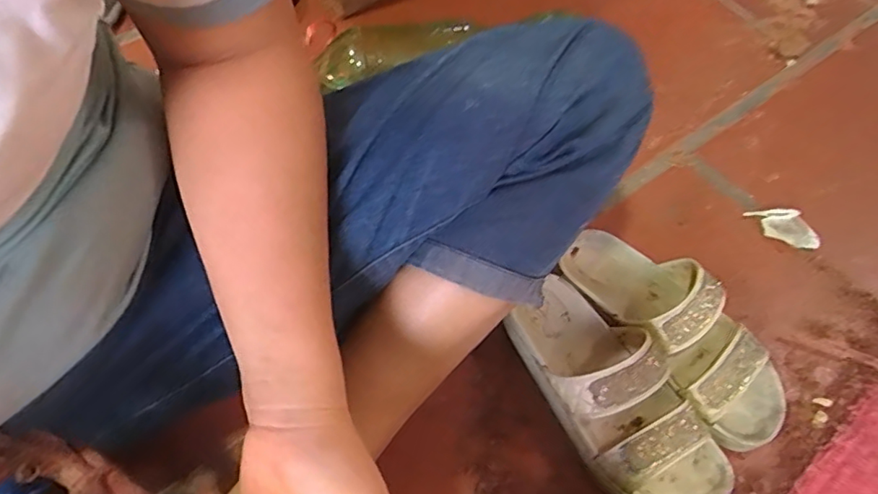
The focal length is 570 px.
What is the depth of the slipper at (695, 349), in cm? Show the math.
Edge pixels: (586, 229), (775, 436)
Actual size parallel to the image plane: about 24.4 cm
Apparent size = sqrt((775 - 586)^2 + (436 - 229)^2) = 280 px
Depth = focal length * actual size / apparent size = 570 * 24.4 / 280 = 49.7 cm
